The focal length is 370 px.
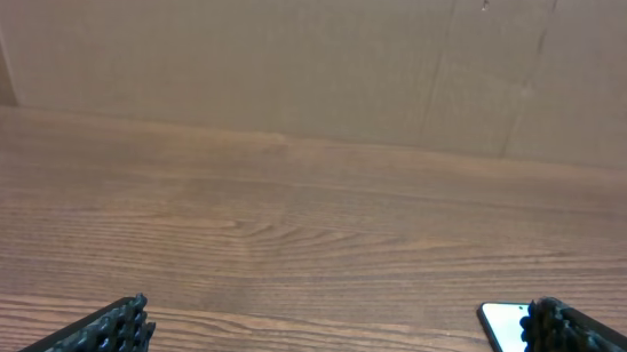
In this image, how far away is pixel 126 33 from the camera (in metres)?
0.573

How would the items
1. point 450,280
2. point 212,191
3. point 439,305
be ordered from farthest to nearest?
point 212,191
point 450,280
point 439,305

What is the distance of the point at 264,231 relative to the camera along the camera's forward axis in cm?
39.2

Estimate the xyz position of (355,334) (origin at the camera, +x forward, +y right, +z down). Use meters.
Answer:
(0.287, 0.033, 0.125)

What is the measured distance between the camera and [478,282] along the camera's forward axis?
0.349 metres

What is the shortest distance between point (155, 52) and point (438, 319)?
0.545 m

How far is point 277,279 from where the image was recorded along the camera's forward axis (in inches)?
13.11

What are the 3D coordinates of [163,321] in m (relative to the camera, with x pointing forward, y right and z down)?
(0.284, -0.115, 0.112)

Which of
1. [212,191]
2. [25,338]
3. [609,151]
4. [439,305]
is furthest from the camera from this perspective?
[609,151]

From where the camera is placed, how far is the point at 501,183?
0.535m

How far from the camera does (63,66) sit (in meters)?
0.601

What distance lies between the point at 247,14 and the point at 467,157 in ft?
1.345

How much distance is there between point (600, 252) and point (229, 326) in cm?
41.2

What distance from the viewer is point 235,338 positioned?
276 millimetres

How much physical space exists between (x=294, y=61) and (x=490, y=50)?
297 millimetres

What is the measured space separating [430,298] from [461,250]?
0.088 m

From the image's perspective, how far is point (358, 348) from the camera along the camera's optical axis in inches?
10.90

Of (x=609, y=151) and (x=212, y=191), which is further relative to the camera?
(x=609, y=151)

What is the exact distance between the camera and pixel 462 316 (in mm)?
312

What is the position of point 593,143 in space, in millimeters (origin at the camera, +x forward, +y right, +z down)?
(612, 475, -56)

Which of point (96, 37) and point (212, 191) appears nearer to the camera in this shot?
point (212, 191)

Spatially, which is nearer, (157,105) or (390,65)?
(390,65)

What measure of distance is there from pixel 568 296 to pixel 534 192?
213 millimetres
